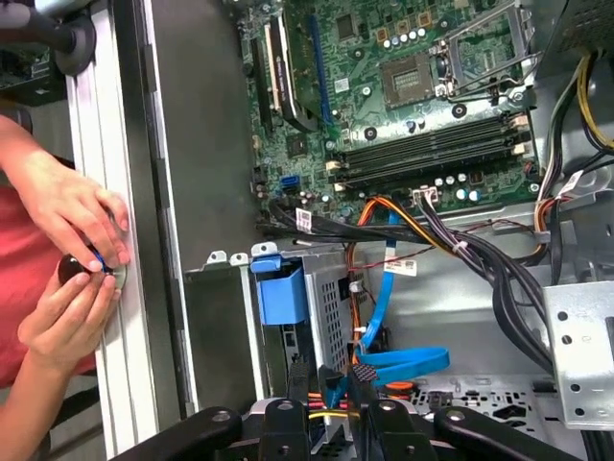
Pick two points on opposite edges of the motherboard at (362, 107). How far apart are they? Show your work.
Actual span ≈ 25.4 cm
Endpoints: (250, 115), (532, 97)
Span in pixels = √((532 - 250)² + (115 - 97)²) = 283 px
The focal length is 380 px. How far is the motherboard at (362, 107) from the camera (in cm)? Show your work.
Distance = focal length · actual span / span in pixels = 380 · 25.4 / 283 = 34.1 cm
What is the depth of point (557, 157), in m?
0.282
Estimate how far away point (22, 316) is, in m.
0.583
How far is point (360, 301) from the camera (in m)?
0.297
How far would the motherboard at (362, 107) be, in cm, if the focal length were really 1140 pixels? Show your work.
Distance = focal length · actual span / span in pixels = 1140 · 25.4 / 283 = 102.3 cm
